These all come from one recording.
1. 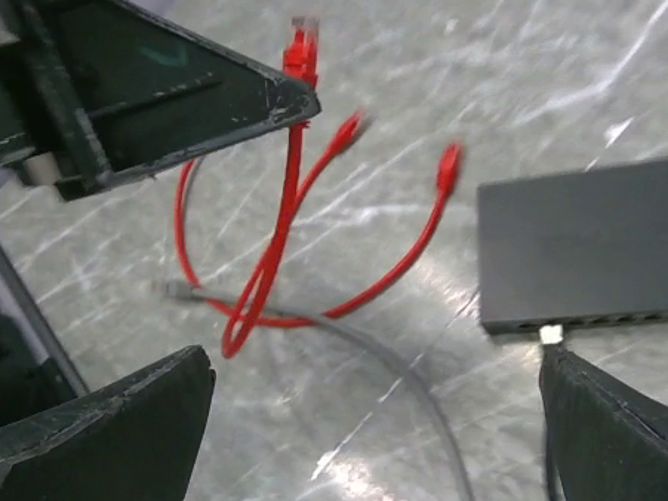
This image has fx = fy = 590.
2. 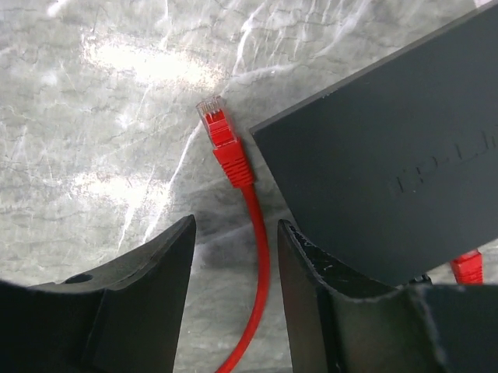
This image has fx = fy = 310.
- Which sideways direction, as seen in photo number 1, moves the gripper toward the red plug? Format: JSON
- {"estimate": "right"}
